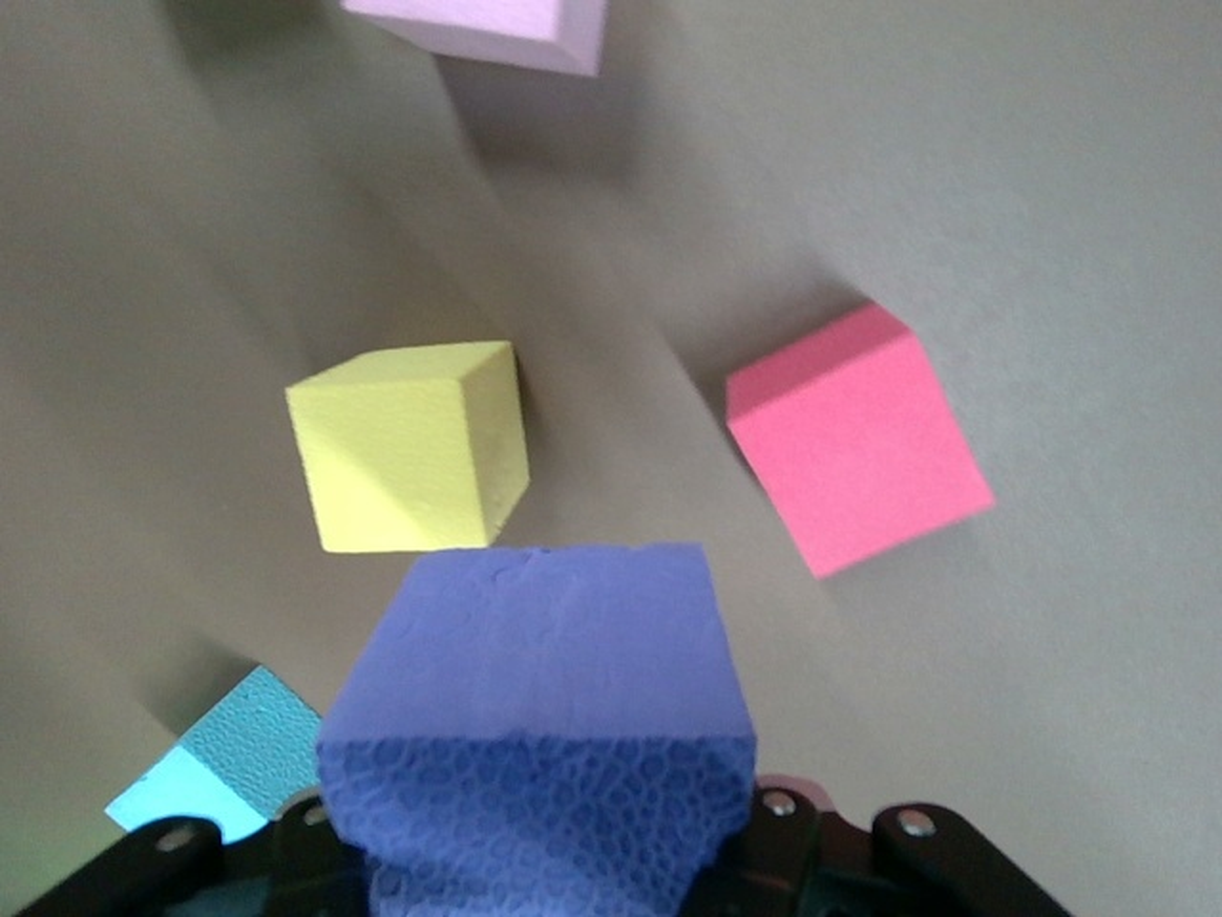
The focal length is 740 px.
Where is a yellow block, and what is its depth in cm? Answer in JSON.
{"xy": [409, 434], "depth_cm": 23.5}
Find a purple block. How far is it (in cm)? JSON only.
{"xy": [537, 740], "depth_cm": 9.9}
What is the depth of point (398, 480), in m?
0.24
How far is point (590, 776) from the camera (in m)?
0.10
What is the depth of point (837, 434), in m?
0.22
